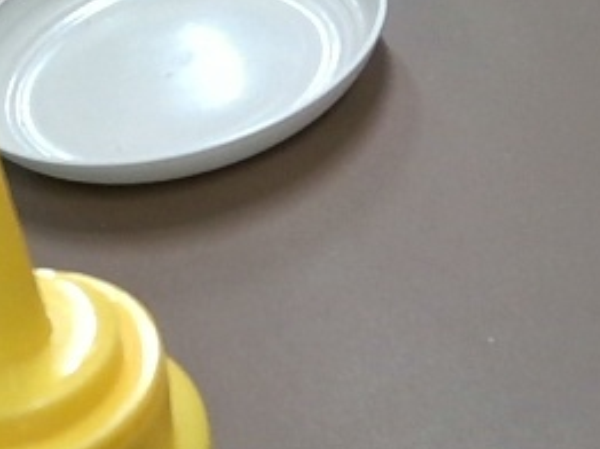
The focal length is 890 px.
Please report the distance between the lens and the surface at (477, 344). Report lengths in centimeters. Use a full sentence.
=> Along the camera's viewing axis, the surface at (477, 344) is 28.1 cm out.
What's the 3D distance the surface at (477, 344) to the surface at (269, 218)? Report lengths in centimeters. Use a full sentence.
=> Taking depth into account, the surface at (477, 344) and the surface at (269, 218) are 9.4 cm apart.
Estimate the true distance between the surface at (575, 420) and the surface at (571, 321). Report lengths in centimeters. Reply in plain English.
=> Straight-line distance, the surface at (575, 420) to the surface at (571, 321): 3.6 cm.
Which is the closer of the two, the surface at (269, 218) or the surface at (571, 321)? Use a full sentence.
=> Measured from the camera, the closer of the surface at (269, 218) and the surface at (571, 321) is the surface at (571, 321).
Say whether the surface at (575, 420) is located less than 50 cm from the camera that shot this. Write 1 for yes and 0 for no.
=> 1
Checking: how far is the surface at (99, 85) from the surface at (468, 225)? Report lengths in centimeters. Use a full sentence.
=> Between the surface at (99, 85) and the surface at (468, 225), the distance is 18.4 cm.
